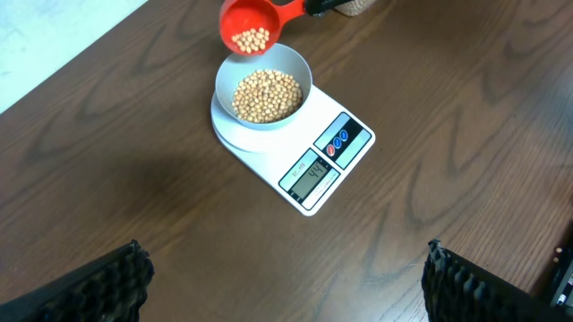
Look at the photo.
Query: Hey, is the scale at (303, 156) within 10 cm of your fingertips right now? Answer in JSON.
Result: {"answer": false}
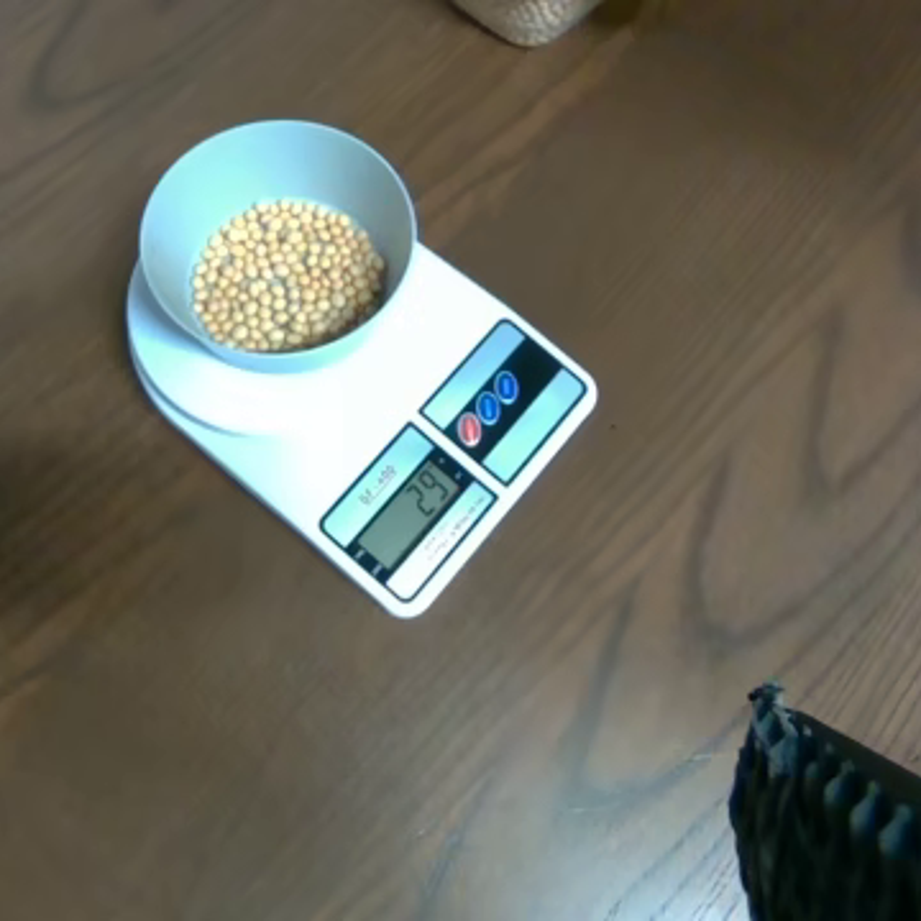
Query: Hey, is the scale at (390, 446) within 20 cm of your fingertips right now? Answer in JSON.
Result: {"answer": false}
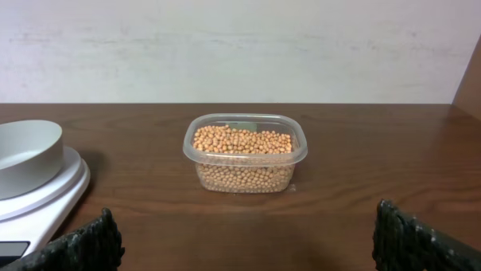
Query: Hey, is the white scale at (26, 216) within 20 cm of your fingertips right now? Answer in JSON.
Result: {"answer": false}
